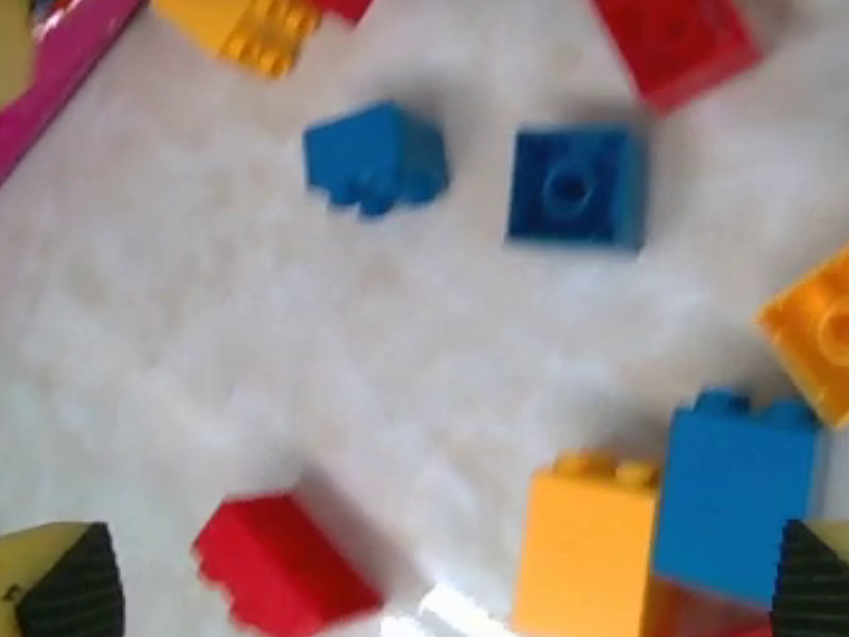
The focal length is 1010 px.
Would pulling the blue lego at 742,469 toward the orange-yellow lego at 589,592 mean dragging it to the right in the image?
no
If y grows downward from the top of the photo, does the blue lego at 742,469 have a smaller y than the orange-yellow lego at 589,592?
yes
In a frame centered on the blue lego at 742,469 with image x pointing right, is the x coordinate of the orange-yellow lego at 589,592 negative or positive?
negative
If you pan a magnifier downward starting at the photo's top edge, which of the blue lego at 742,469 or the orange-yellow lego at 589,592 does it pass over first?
the blue lego
